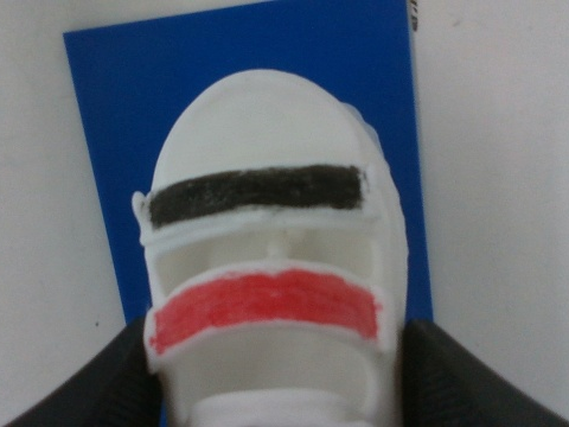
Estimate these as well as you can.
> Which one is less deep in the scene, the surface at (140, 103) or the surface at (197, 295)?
The surface at (197, 295).
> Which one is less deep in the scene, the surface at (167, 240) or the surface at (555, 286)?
The surface at (167, 240).
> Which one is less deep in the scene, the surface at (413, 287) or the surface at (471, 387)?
The surface at (471, 387).
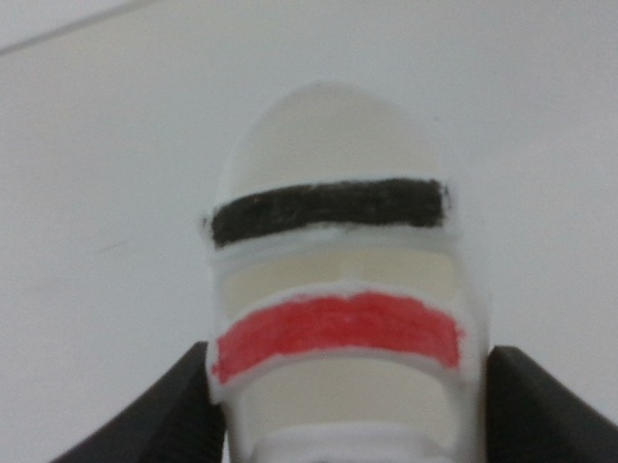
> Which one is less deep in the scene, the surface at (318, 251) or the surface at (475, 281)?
The surface at (318, 251).
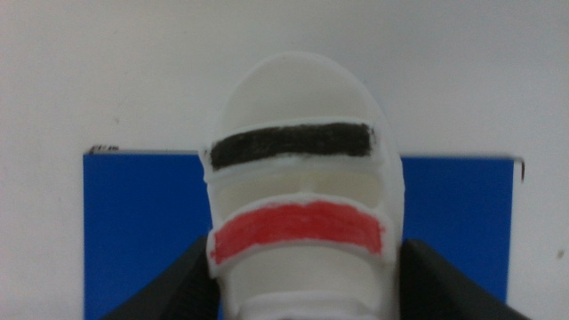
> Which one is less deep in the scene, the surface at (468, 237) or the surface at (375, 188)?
The surface at (375, 188).
